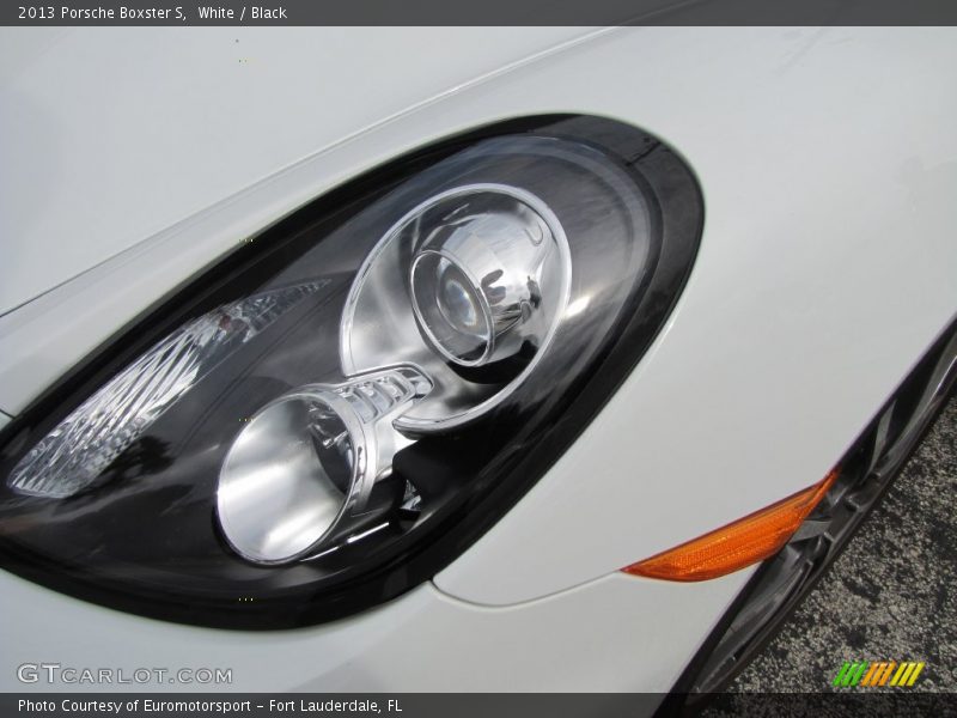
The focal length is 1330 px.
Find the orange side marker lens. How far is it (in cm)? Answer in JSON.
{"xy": [735, 541], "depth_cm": 86.3}
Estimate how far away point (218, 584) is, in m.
0.790
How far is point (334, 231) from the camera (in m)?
0.875
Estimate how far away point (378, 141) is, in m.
0.917
